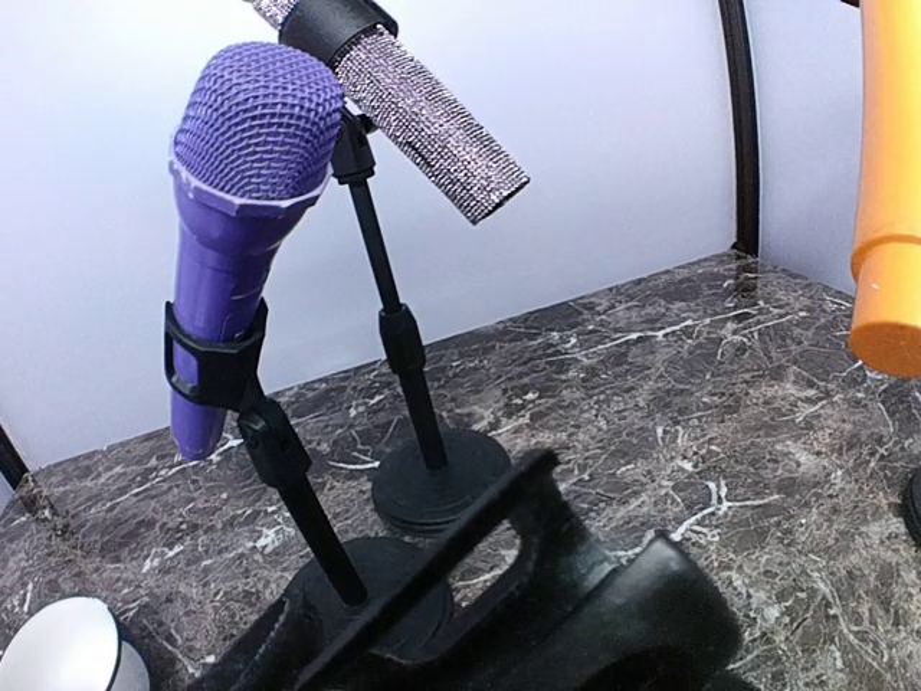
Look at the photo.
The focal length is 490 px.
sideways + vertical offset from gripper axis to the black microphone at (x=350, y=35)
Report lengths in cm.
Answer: 5.0 cm left, 14.1 cm up
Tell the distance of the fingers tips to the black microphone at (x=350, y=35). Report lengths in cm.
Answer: approx. 23.4 cm
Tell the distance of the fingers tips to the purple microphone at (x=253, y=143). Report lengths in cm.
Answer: approx. 11.5 cm
